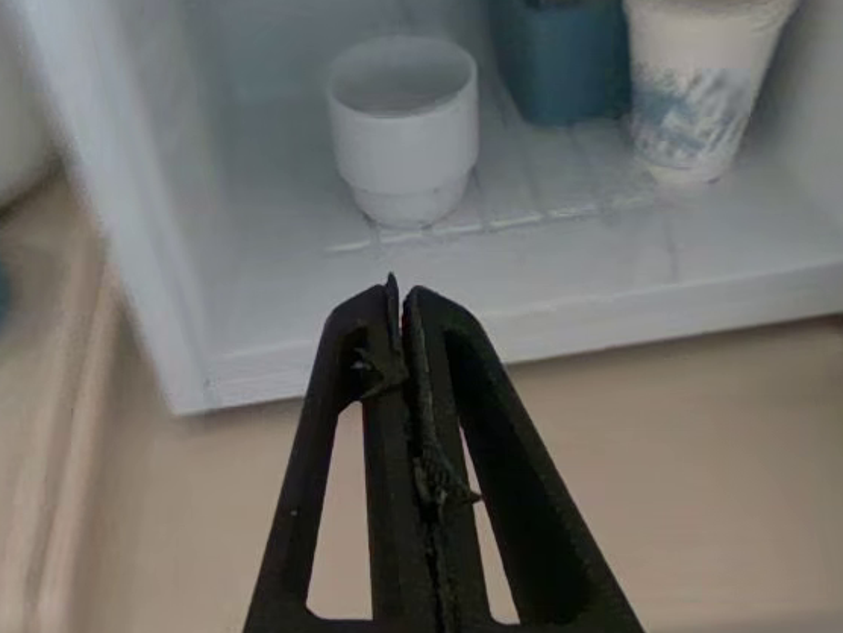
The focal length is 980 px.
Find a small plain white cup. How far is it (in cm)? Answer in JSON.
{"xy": [402, 128], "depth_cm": 45.0}
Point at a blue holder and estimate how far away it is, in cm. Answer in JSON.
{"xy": [558, 53], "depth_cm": 49.4}
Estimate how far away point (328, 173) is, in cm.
54.1
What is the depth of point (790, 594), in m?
0.417
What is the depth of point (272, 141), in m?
0.563
